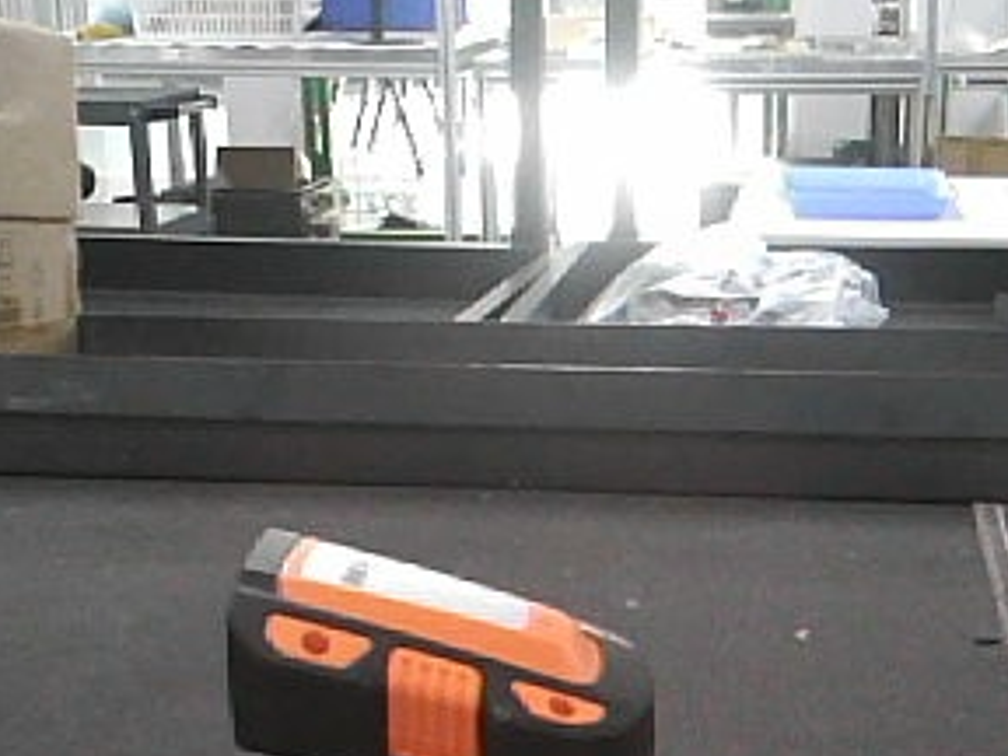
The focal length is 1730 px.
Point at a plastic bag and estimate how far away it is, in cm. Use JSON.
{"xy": [712, 278], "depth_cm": 176.9}
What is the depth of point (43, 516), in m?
1.02
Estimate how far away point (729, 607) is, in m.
0.87
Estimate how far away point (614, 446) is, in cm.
104.9
